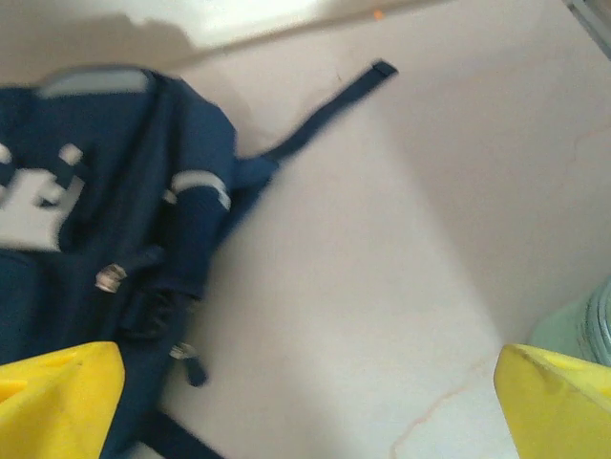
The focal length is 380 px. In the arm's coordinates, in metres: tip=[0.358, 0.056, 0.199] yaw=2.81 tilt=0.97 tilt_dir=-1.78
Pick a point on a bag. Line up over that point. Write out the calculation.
Bag: pixel (105, 220)
Spot straight below the gripper: (355, 406)
Offset right in the picture ~ -0.165 m
Offset up in the picture ~ 0.116 m
Picture right, in the arm's axes = (cos(yaw), sin(yaw)) = (cos(2.81), sin(2.81)) = (-0.946, 0.326)
Picture up, in the arm's axes = (-sin(yaw), cos(yaw)) = (-0.326, -0.946)
Move = offset right * picture right + offset up * picture up = -0.165 * (-0.946, 0.326) + 0.116 * (-0.326, -0.946) = (0.118, -0.164) m
Goal = tip + move = (0.358, 0.056) + (0.118, -0.164) = (0.476, -0.108) m
Distance to move = sqrt(0.118**2 + (-0.164)**2) = 0.202 m
Lined up before moving (within 0.02 m)? 0.202 >= 0.02, so no
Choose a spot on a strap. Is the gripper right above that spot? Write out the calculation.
Strap: pixel (325, 110)
Spot straight below the gripper: (355, 406)
Offset right in the picture ~ -0.015 m
Offset up in the picture ~ 0.271 m
Picture right, in the arm's axes = (cos(yaw), sin(yaw)) = (cos(2.81), sin(2.81)) = (-0.946, 0.326)
Picture up, in the arm's axes = (-sin(yaw), cos(yaw)) = (-0.326, -0.946)
Move = offset right * picture right + offset up * picture up = -0.015 * (-0.946, 0.326) + 0.271 * (-0.326, -0.946) = (-0.074, -0.261) m
Goal = tip + move = (0.358, 0.056) + (-0.074, -0.261) = (0.284, -0.205) m
Distance to move = sqrt((-0.074)**2 + (-0.261)**2) = 0.271 m
Lined up (within 0.02 m)? 0.271 >= 0.02, so no
